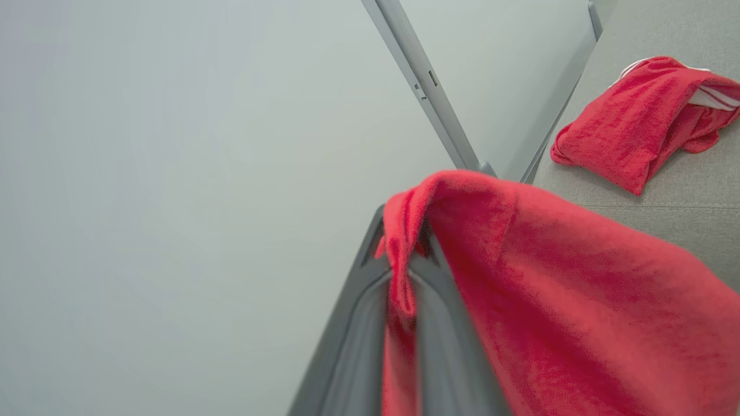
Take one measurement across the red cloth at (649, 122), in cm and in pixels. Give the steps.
Real span ≈ 10.7 cm
Edge pixels: (614, 83), (675, 150)
Span in pixels = √((675 - 614)² + (150 - 83)²) = 91 px
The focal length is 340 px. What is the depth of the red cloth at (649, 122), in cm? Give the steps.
Depth = focal length · real span / span in pixels = 340 · 10.7 / 91 = 40.0 cm
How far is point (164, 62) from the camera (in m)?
0.40
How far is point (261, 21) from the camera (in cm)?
48.0
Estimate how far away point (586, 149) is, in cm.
44.6
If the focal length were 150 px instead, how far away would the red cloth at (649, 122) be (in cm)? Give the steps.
Depth = focal length · real span / span in pixels = 150 · 10.7 / 91 = 17.6 cm
